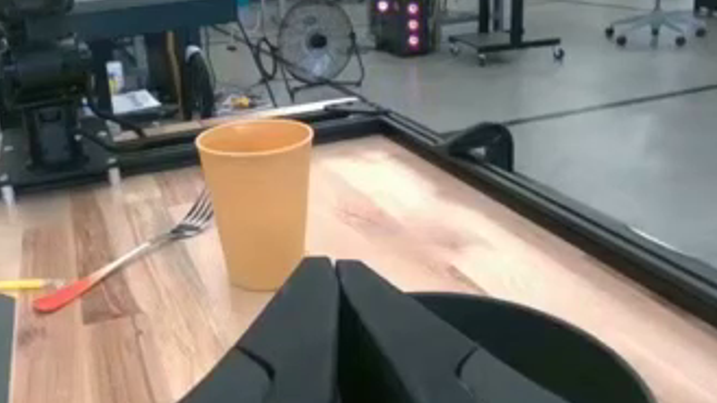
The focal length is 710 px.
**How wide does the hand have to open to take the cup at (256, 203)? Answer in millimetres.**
67

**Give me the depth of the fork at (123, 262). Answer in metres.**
0.56

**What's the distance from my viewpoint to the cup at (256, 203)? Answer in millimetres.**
476

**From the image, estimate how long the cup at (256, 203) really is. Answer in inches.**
5

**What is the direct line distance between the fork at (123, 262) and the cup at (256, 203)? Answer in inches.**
6

